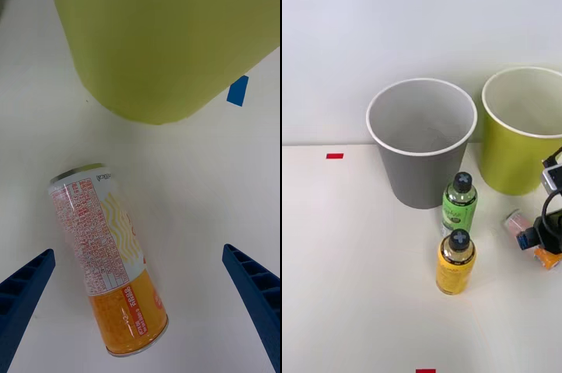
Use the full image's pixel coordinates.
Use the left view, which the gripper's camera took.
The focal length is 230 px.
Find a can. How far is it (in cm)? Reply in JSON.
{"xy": [107, 265], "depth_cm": 15.4}
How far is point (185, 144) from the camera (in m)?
0.232
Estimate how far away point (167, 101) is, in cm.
17.7
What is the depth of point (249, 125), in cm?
24.7
